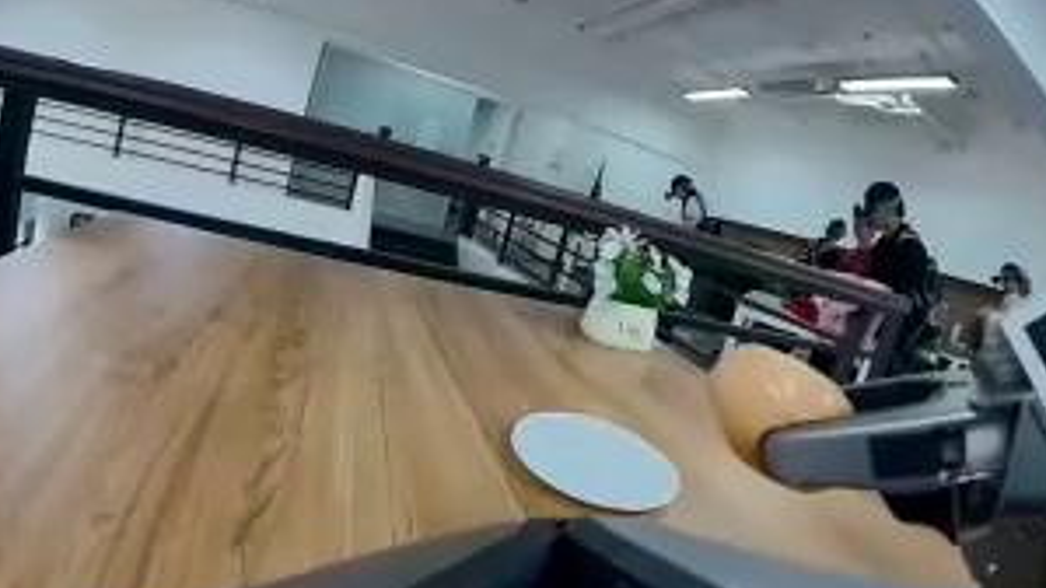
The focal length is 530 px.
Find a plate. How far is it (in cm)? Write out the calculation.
Pixel: (599, 456)
Edge pixels: (511, 430), (677, 496)
Apparent size = √((677 - 511)² + (496 - 430)²) = 179 px
Real size ≈ 15.5 cm
Distance from the camera = focal length · real size / apparent size = 530 · 15.5 / 179 = 45.9 cm
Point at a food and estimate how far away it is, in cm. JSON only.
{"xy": [778, 390], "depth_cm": 24.4}
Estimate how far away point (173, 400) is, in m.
0.342
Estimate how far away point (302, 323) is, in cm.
57.0
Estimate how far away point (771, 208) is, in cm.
539.4
